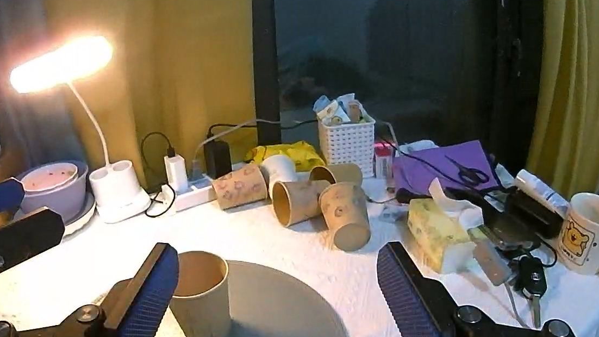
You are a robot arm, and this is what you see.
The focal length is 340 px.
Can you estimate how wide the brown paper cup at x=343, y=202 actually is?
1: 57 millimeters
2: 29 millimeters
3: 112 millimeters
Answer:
1
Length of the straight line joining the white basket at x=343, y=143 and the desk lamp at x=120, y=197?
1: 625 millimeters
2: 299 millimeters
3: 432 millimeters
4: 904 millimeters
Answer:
3
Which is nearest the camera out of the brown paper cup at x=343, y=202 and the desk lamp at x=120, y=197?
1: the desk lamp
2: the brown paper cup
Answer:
2
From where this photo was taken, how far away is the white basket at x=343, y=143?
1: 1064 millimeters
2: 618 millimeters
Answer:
2
